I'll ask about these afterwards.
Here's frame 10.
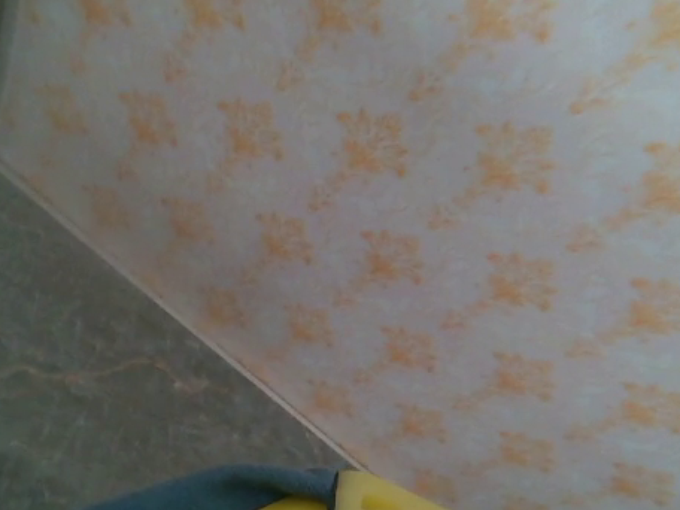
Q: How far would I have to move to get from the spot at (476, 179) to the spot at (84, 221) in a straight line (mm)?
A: 382 mm
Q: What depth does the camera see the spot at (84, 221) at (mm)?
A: 565 mm
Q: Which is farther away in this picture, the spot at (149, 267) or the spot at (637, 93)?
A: the spot at (149, 267)
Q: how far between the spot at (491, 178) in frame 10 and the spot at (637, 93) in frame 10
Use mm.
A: 95 mm
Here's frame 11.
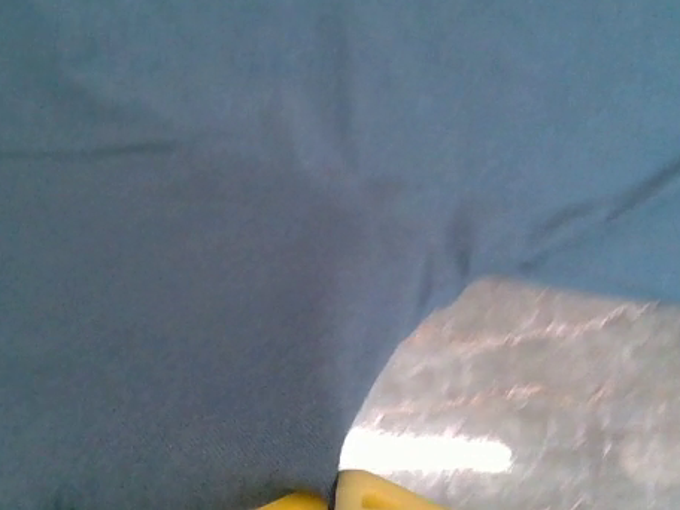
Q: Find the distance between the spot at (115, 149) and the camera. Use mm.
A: 210 mm
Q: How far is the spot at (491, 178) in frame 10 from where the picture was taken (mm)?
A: 382 mm
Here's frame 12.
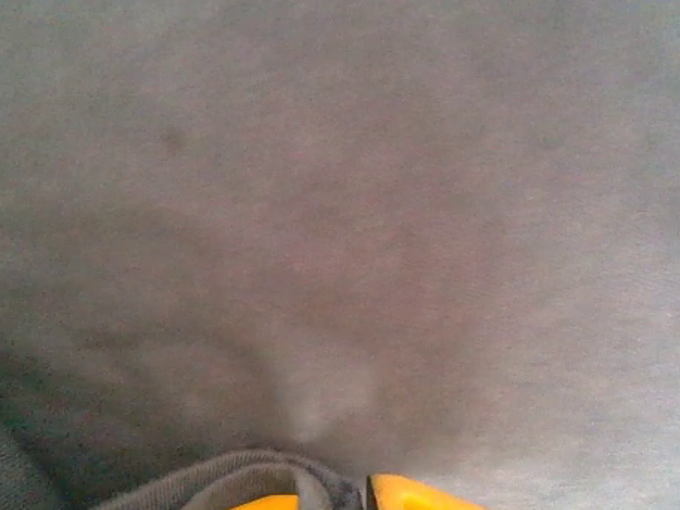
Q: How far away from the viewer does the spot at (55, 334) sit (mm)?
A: 87 mm
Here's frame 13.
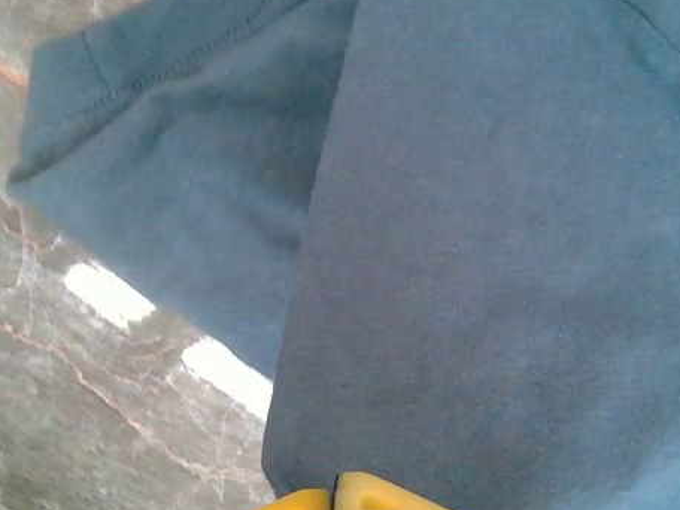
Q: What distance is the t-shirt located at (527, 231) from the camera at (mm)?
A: 168 mm
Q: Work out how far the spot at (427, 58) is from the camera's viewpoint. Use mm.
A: 159 mm
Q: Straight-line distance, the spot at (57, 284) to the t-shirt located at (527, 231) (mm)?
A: 137 mm
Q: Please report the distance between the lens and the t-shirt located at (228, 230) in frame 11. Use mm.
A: 222 mm
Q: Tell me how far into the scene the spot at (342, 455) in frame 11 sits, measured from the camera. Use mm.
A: 232 mm
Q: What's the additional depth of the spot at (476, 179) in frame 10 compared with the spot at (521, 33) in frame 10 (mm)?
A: 60 mm
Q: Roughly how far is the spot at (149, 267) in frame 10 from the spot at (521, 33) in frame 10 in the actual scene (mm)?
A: 398 mm
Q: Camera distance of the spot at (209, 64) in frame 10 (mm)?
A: 418 mm
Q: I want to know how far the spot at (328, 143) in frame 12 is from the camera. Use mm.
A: 78 mm
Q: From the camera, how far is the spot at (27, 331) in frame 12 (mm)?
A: 87 mm
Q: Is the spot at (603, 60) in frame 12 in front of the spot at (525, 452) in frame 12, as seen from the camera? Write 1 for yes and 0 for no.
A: 1
